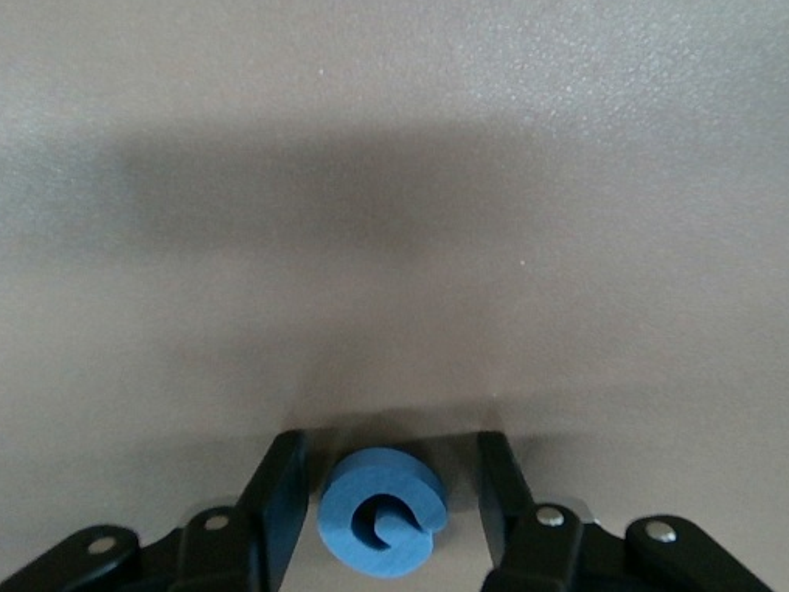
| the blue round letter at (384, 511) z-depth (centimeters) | 15.0 |
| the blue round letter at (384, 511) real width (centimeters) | 3.0 |
